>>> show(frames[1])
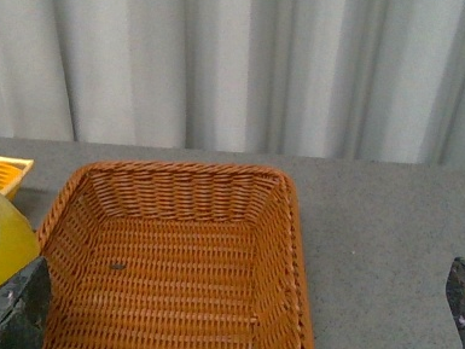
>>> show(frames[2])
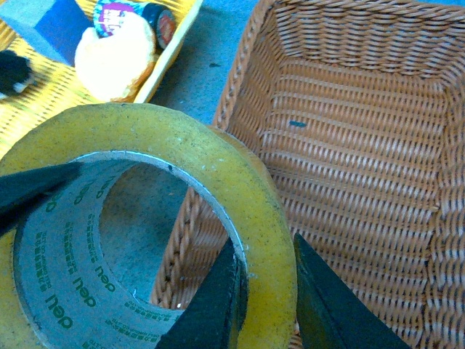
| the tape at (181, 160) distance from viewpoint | 0.085 m. |
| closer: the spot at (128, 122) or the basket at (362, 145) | The spot at (128, 122). |
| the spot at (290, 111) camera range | 0.293 m. |
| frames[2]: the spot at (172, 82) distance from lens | 0.334 m. |
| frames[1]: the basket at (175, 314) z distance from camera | 0.433 m. |
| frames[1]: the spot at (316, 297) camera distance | 0.479 m. |
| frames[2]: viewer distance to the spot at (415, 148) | 0.268 m. |
